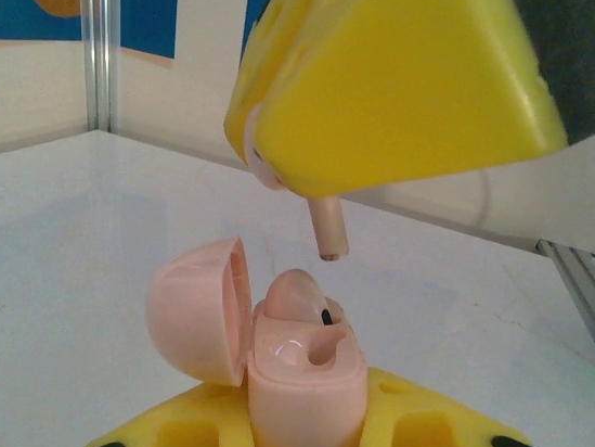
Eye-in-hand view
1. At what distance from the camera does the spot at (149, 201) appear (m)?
0.495 metres
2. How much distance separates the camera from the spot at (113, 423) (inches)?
9.2 inches
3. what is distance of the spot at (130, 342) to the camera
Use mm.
292 millimetres
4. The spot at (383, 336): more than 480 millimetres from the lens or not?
no
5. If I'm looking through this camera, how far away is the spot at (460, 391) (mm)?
305 millimetres
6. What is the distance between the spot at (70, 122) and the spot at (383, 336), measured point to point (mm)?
603 millimetres
